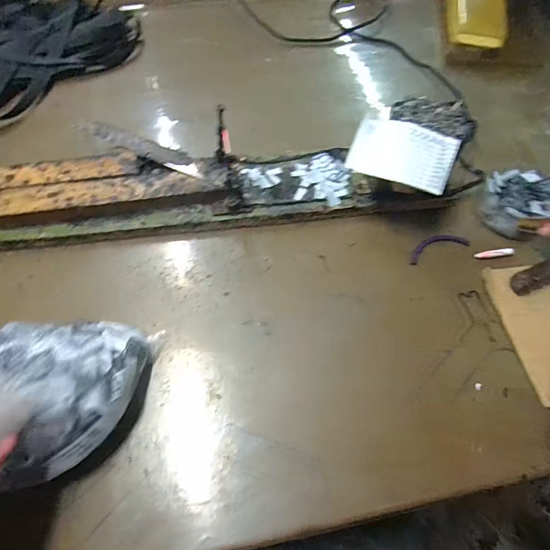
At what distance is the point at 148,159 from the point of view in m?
0.473

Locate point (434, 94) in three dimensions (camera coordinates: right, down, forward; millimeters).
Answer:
(263, -296, 640)

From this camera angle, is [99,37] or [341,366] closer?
[341,366]

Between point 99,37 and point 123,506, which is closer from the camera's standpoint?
point 123,506

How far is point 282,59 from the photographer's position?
0.671 metres

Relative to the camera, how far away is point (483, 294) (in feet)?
1.464

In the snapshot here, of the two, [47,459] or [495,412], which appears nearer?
[47,459]

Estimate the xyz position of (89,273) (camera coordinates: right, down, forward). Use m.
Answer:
(-0.215, -0.002, 0.437)

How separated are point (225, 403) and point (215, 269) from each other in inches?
6.01

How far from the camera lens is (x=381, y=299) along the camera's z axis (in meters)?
0.442

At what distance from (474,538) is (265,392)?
1.841ft

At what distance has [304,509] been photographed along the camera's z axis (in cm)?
33.4

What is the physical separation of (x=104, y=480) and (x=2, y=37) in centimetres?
67.3

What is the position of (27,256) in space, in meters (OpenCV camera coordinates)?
(-0.287, -0.022, 0.435)

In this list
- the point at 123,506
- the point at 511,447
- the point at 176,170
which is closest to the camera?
the point at 123,506

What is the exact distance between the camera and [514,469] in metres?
0.347

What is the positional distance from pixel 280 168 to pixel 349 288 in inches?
7.33

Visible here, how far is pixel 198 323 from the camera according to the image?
0.408 meters

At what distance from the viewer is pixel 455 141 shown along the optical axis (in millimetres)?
413

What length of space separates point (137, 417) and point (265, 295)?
0.180 m

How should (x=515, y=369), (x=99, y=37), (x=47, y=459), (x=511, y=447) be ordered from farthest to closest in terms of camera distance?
1. (x=99, y=37)
2. (x=515, y=369)
3. (x=511, y=447)
4. (x=47, y=459)

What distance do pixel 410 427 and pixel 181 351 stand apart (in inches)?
9.47

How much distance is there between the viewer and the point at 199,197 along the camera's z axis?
456 millimetres
